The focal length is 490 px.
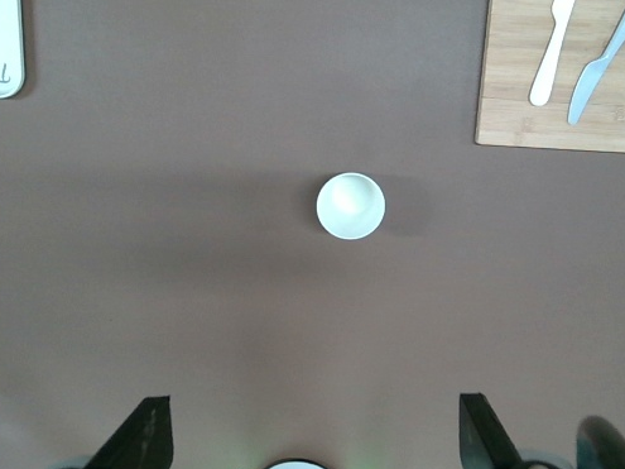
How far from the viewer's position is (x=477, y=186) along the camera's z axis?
0.615 m

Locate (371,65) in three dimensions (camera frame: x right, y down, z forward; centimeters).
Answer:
(7.3, -20.7, 59.0)

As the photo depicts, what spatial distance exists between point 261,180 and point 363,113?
0.156 meters

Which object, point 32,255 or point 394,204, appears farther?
point 32,255

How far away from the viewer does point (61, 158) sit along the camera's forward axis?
2.165 ft

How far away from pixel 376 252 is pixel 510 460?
1.780ft

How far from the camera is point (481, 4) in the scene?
1.832 feet

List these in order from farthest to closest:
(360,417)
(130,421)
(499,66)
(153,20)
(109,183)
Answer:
(360,417) > (109,183) > (153,20) > (499,66) > (130,421)

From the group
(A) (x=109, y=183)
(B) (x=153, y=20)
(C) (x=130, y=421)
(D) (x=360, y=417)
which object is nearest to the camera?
(C) (x=130, y=421)

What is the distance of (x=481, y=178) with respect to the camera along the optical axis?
0.611 m

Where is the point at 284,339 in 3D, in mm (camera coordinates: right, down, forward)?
(-38, 148, 697)

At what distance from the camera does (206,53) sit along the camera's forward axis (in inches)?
23.89

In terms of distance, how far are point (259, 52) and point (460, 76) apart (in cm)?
24.8

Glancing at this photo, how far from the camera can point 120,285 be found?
0.700m

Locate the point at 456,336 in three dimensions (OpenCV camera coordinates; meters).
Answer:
(0.201, 0.142, 0.670)

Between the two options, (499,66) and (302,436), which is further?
(302,436)

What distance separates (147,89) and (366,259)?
356 mm

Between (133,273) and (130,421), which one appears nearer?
(130,421)

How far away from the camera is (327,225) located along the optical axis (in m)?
0.566

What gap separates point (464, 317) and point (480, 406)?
0.555 meters

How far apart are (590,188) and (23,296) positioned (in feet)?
2.583

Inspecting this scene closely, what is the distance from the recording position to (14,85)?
634 millimetres

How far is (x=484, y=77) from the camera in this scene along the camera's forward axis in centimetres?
57.0
